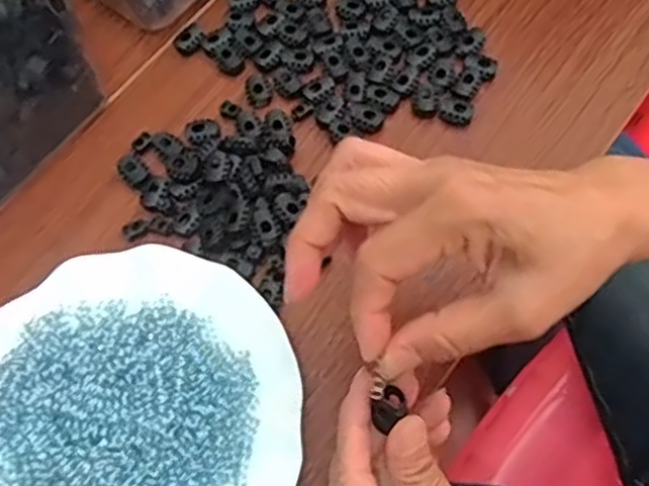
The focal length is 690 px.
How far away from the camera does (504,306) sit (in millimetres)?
269

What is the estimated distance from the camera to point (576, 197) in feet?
0.901

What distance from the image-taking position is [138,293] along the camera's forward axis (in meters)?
0.398

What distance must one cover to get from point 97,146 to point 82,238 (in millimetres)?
69

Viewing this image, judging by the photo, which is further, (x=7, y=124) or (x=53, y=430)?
(x=7, y=124)

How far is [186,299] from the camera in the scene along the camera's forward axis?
0.393m

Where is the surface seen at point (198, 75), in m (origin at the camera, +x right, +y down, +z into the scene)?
(-0.086, -0.115, 0.474)

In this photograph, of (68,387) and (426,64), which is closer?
(68,387)

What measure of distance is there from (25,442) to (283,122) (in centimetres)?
23.4

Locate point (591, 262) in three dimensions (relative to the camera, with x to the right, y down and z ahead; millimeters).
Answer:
(106, 8, 270)

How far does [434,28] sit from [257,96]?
0.127 m

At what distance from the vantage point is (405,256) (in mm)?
264

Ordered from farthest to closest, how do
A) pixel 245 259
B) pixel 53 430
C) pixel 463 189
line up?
pixel 245 259, pixel 53 430, pixel 463 189

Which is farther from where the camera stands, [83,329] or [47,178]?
[47,178]

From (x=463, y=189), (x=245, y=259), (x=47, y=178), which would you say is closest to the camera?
(x=463, y=189)

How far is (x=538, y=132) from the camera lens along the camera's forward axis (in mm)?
431

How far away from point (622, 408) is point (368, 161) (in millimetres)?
347

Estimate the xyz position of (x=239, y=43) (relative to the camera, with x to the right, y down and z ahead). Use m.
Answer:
(-0.058, -0.135, 0.469)

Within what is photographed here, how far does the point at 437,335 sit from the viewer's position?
0.275 metres

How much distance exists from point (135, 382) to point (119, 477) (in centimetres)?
4.7

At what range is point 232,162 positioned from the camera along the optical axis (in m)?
0.431

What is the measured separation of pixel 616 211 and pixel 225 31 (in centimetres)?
30.0

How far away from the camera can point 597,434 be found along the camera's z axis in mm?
562
